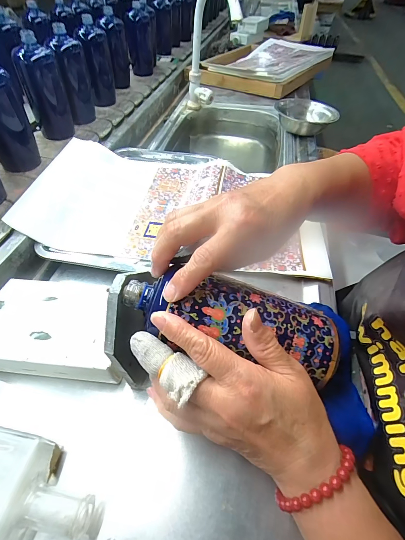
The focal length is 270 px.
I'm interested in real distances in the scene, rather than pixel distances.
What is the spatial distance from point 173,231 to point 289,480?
19.3cm

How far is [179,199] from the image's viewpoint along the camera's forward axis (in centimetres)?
52.2

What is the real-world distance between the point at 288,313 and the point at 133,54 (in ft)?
3.654

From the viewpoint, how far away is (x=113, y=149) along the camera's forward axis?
2.025ft

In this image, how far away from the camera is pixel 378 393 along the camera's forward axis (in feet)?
0.755

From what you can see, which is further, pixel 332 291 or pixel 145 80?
pixel 145 80

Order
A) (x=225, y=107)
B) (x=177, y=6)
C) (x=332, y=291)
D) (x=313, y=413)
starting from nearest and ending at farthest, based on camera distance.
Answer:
(x=313, y=413)
(x=332, y=291)
(x=225, y=107)
(x=177, y=6)

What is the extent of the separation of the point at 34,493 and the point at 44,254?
29.9cm

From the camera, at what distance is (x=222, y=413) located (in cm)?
18.3

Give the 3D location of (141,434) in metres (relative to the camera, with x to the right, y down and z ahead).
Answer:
(-0.063, 0.169, 0.280)

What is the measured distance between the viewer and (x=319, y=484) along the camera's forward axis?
0.179 metres

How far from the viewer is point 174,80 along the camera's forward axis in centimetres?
98.1

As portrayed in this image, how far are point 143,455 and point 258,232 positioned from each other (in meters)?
0.244

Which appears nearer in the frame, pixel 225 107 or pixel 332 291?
pixel 332 291

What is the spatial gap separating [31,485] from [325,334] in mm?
277

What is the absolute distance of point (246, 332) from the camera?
0.195 metres

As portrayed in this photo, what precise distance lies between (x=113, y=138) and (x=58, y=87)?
0.159m

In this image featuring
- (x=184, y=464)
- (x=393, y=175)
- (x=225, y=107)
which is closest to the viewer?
(x=184, y=464)

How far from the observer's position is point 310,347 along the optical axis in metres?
0.223

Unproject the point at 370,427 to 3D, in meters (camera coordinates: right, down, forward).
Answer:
(0.152, 0.143, 0.246)

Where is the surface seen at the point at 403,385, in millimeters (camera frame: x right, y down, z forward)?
(158, 91, 215)

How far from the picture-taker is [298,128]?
0.694 m

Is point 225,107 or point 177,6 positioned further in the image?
point 177,6
